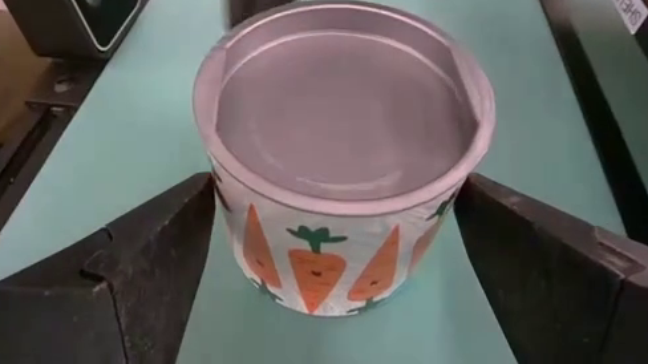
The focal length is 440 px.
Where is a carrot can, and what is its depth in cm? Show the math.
Position in the image: (343, 152)
Edge pixels: (199, 67), (442, 217)
Size in the image = √((442 − 199)² + (217 − 67)²) = 286 px
Actual size ≈ 6.1 cm
Distance from the camera = focal length × actual size ÷ size in the image = 440 × 6.1 ÷ 286 = 9.4 cm
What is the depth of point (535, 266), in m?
0.076
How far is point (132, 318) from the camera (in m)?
0.066
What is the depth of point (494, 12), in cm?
21.7
